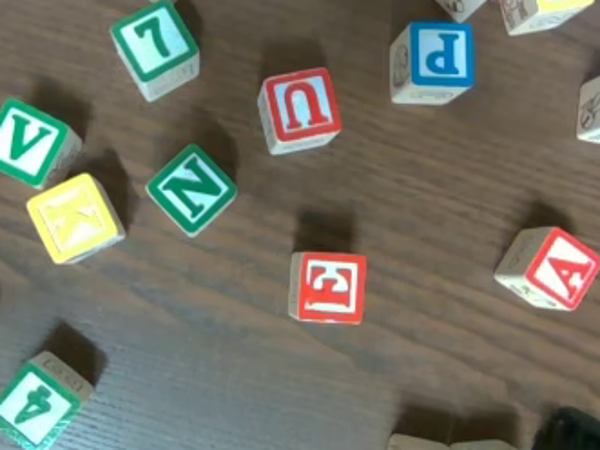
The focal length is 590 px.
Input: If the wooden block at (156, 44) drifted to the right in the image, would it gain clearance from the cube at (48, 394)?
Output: yes
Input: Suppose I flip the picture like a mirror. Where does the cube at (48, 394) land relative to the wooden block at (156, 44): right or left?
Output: right
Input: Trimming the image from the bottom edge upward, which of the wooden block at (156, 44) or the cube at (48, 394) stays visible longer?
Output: the wooden block
